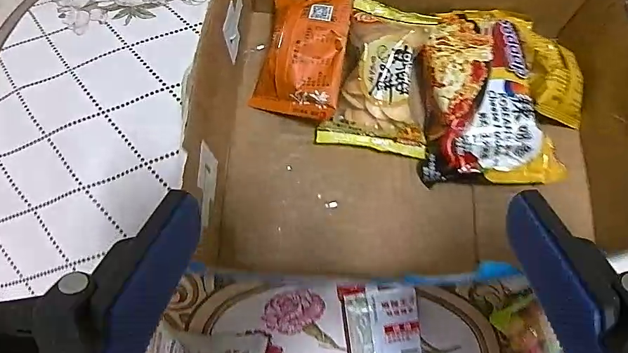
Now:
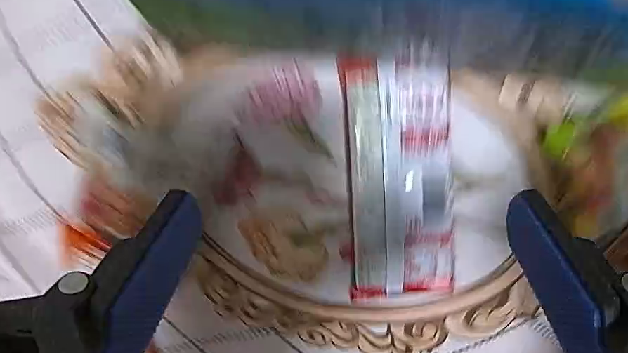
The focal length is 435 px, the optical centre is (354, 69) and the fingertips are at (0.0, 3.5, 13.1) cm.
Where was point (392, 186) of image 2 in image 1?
out of view
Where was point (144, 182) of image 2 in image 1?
out of view
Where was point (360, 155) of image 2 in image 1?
[356, 343]
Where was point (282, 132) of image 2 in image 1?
[299, 332]
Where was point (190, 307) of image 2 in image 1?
out of view
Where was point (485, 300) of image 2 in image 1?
out of view
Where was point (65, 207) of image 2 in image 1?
out of view
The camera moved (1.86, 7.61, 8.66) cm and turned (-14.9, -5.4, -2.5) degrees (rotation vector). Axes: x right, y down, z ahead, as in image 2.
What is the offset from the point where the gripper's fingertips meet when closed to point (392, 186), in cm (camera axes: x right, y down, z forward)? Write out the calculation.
Match in image 1: out of view, so can't triangulate
Depth ~ 21.6 cm
Right of the camera ~ 1.9 cm
Down from the camera ~ 6.0 cm
Offset = (right, down, depth) - fingertips = (1.9, 6.0, 21.6) - (0.0, 3.5, 13.1) = (1.9, 2.5, 8.5) cm
If I closed now, would that point be between the fingertips? no
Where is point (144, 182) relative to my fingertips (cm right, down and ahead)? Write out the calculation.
Match in image 1: out of view, so can't triangulate
Depth ~ 19.9 cm
Right of the camera ~ -10.8 cm
Down from the camera ~ 5.8 cm
Offset = (right, down, depth) - fingertips = (-10.8, 5.8, 19.9) - (0.0, 3.5, 13.1) = (-10.8, 2.3, 6.8) cm
If I closed now, would that point be between the fingertips? no
